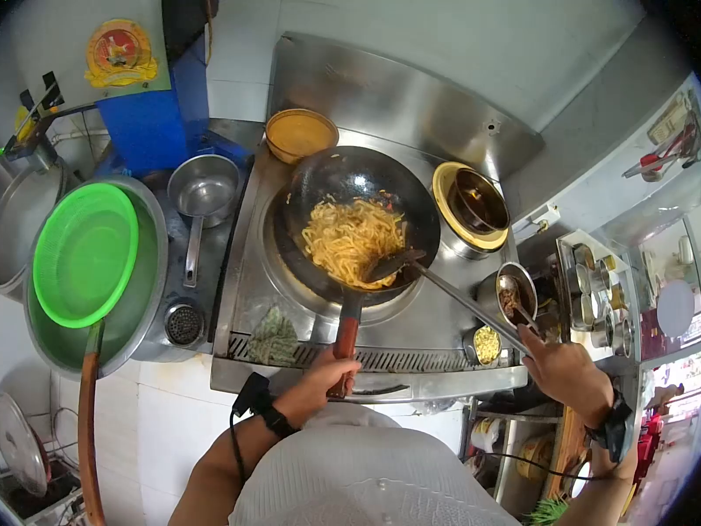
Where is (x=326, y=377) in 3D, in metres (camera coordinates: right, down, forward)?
(-0.034, 0.168, 0.371)

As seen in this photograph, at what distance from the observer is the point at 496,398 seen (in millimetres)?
1106

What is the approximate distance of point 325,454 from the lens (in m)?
0.215

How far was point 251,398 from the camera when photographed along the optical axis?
1.060ft

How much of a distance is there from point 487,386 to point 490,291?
11.12 inches

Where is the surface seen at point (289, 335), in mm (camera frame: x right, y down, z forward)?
(-130, 155, 551)

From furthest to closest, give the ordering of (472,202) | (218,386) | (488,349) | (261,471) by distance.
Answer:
(472,202)
(488,349)
(218,386)
(261,471)

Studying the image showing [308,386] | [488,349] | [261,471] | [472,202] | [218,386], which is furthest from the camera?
[472,202]

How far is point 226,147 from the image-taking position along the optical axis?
0.614 meters

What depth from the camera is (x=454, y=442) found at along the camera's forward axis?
1277 millimetres

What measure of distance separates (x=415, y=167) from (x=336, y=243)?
18.55 inches

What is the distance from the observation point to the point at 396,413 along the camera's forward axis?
3.951 feet

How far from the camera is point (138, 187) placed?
0.411 metres

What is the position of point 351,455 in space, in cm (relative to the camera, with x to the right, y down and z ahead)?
(0.5, 18.8, 21.5)

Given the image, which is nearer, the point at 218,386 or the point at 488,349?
the point at 218,386

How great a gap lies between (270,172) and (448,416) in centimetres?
152.9

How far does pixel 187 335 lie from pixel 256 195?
0.373m

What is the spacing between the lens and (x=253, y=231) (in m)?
0.612

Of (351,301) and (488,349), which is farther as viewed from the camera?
(488,349)

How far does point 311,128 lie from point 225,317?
563 mm

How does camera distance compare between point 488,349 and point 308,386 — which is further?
point 488,349

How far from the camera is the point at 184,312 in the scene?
47.6cm

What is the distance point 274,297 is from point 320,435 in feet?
1.224
